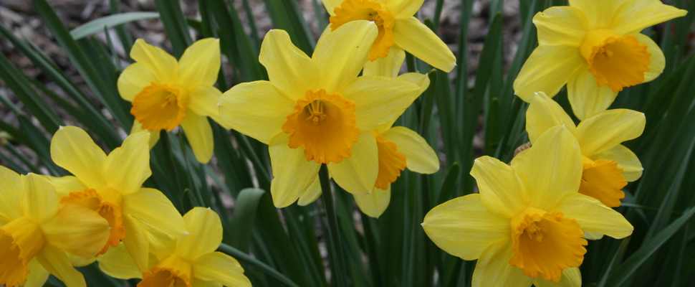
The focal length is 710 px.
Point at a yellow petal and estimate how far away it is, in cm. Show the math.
Position in the image: (466, 227)
Endpoints: (423, 221), (509, 233)
Size in the image = √((509 - 423)² + (233 - 221)²) = 87 px
Physical size ≈ 3.3 cm
Depth = focal length · physical size / size in the image = 710 · 3.3 / 87 = 26.9 cm
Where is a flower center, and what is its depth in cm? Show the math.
Position in the image: (322, 126)
Endpoints: (300, 98), (346, 157)
Size in the image = √((346 - 300)² + (157 - 98)²) = 75 px
Physical size ≈ 2.9 cm
Depth = focal length · physical size / size in the image = 710 · 2.9 / 75 = 27.5 cm
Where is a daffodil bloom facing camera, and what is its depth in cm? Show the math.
Position in the image: (317, 110)
Endpoints: (270, 147), (376, 35)
Size in the image = √((376 - 270)² + (147 - 35)²) = 154 px
Physical size ≈ 6.0 cm
Depth = focal length · physical size / size in the image = 710 · 6.0 / 154 = 27.7 cm
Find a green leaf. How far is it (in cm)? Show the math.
Position in the image: (109, 23)
Endpoints: (70, 33), (158, 13)
Size in the image = √((158 - 70)² + (33 - 13)²) = 90 px
Physical size ≈ 5.5 cm
Depth = focal length · physical size / size in the image = 710 · 5.5 / 90 = 43.4 cm
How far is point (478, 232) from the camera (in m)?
0.28
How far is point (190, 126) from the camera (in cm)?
38.0
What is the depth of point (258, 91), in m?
0.28
